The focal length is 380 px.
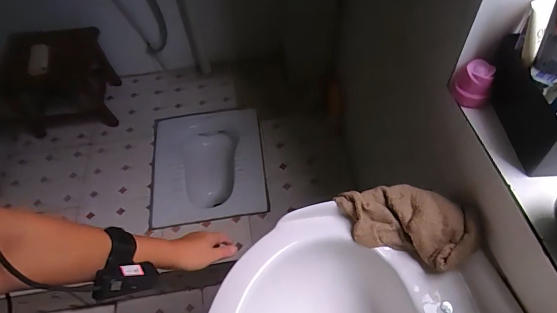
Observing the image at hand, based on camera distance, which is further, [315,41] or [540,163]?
[315,41]

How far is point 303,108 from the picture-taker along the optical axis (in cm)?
157.7

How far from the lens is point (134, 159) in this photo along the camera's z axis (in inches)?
58.70

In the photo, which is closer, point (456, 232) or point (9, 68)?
point (456, 232)

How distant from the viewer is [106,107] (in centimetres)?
164.9

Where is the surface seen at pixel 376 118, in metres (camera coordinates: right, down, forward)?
(0.374, -0.145, 1.418)

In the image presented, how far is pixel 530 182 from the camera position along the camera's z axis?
49.5cm

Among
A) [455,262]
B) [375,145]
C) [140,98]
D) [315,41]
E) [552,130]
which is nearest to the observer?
[552,130]

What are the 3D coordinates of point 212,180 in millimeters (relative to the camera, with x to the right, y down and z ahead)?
(-283, 106, 1633)

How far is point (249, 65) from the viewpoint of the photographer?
1.62 meters

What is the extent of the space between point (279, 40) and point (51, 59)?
34.39 inches

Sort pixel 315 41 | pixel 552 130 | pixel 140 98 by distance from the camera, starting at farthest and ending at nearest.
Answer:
pixel 140 98 > pixel 315 41 > pixel 552 130

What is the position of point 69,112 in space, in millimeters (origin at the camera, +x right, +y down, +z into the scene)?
(-845, -177, 1578)

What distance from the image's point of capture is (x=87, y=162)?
147.6 centimetres

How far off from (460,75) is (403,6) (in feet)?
1.74

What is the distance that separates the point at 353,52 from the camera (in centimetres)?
126.4

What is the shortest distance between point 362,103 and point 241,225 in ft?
2.07

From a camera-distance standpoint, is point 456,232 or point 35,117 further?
point 35,117

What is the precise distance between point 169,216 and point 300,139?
60.5cm

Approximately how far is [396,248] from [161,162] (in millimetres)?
1098

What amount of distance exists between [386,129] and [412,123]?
101mm

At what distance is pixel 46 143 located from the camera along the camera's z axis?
4.941ft

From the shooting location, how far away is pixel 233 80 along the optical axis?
68.81 inches
